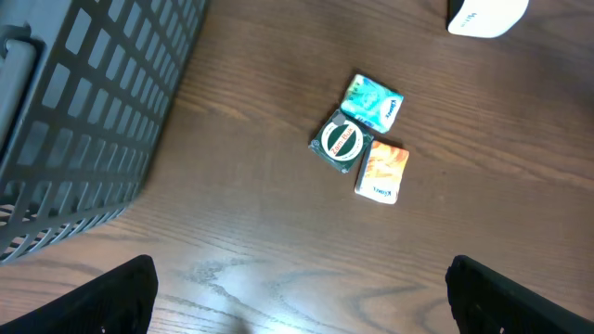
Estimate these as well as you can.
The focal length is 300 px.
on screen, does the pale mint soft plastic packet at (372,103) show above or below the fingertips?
above

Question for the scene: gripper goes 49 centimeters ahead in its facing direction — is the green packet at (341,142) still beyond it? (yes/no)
no

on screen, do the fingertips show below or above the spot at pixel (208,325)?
above

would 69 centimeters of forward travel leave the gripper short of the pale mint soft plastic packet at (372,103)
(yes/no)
no

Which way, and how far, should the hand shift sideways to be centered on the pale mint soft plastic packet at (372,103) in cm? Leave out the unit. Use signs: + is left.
-10

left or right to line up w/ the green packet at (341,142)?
right

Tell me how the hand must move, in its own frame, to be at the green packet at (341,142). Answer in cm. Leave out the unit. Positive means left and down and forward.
(-6, 7, 30)

